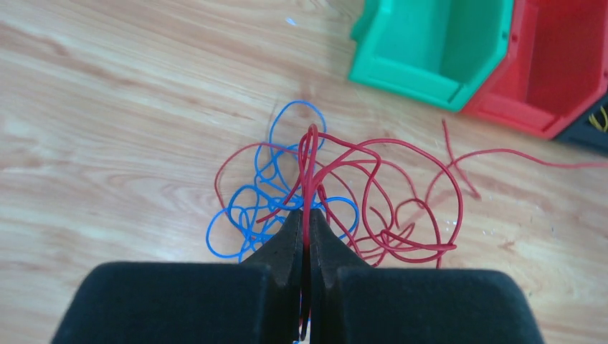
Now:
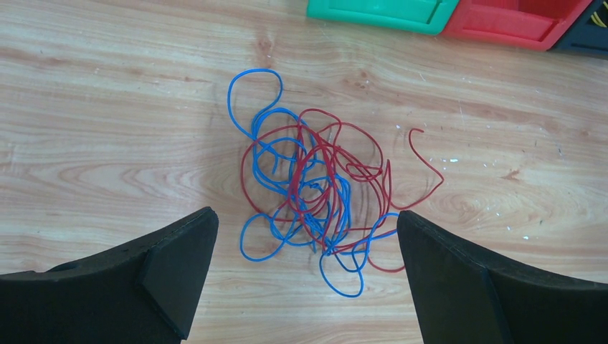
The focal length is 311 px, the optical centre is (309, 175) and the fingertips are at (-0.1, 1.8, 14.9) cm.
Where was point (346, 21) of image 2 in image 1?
[380, 89]
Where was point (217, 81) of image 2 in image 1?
[260, 120]
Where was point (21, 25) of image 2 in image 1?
[108, 49]
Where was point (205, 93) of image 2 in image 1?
[248, 129]
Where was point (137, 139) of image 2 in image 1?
[181, 159]
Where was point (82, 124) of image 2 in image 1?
[138, 138]
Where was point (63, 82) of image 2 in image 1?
[131, 100]
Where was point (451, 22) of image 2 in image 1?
[469, 104]
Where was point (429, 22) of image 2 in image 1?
[450, 101]
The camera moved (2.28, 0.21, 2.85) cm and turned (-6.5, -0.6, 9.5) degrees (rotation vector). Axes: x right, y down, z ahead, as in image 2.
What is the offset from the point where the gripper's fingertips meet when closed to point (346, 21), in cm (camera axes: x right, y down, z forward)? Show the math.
In image 1: (380, 89)
Lens distortion: small
With the camera's turn undone = (380, 89) rotated by (6.5, 0.6, -9.5) degrees = (368, 38)
Parallax in x = 368 - 346 = 22 px
Pixels from centre = 368 - 309 = 59 px
Depth = (focal length * move right - pixels from centre * move ahead) / parallax = (311 * 2.28 - 59 * 2.85) / 22 = (709.08 - 168.15) / 22 = 540.93 / 22 = 24.6 cm
Right of the camera = (x - centre x) * depth / focal length = (346 - 309) * 24.6 / 311 = 2.9 cm
Down from the camera = (y - centre y) * depth / focal length = (21 - 175) * 24.6 / 311 = -12.2 cm
Offset = (right, down, depth) - fingertips = (2.9, -12.2, 24.6) - (-0.1, 1.8, 14.9) = (3.0, -14.0, 9.7) cm
Between the fingers? no
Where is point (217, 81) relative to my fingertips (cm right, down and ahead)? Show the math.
In image 1: (260, 120)
Lens distortion: small
With the camera's turn undone = (260, 120) rotated by (6.5, 0.6, -9.5) degrees = (251, 92)
Parallax in x = 251 - 217 = 34 px
Pixels from centre = 251 - 309 = -58 px
Depth = (focal length * move right - pixels from centre * move ahead) / parallax = (311 * 2.28 - (-58) * 2.85) / 34 = (709.08 - (-165.3)) / 34 = 874.38 / 34 = 25.7 cm
Right of the camera = (x - centre x) * depth / focal length = (217 - 309) * 25.7 / 311 = -7.6 cm
Down from the camera = (y - centre y) * depth / focal length = (81 - 175) * 25.7 / 311 = -7.8 cm
Offset = (right, down, depth) - fingertips = (-7.6, -7.8, 25.7) - (-0.1, 1.8, 14.9) = (-7.5, -9.6, 10.8) cm
Between the fingers? no
